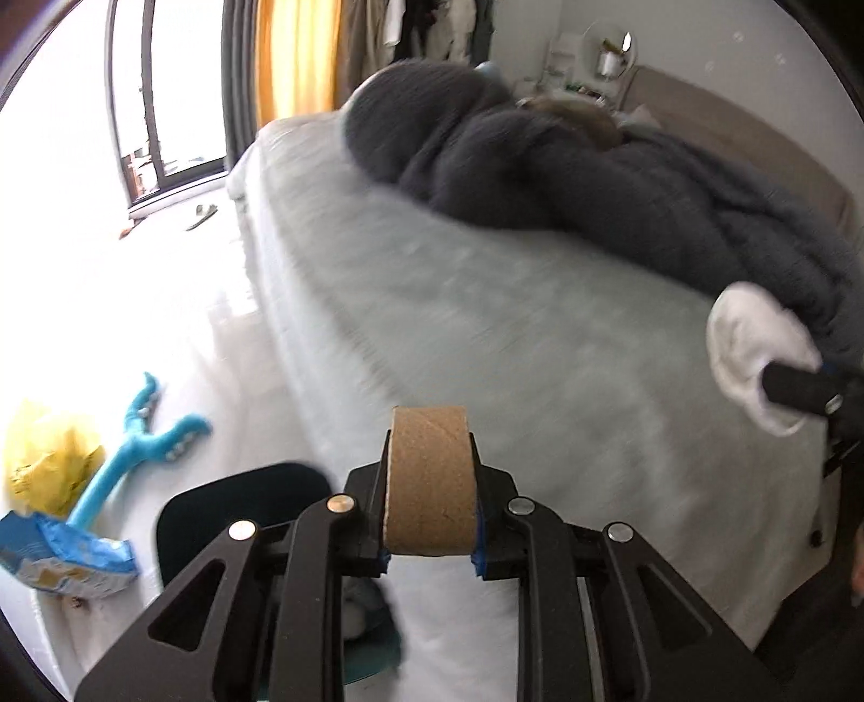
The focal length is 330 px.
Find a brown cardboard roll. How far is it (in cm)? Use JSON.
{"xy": [430, 513], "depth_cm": 7.0}
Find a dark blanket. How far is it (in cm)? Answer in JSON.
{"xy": [442, 133], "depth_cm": 27.8}
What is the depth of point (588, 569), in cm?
6.2
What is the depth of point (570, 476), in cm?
13.6
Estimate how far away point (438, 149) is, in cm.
28.3
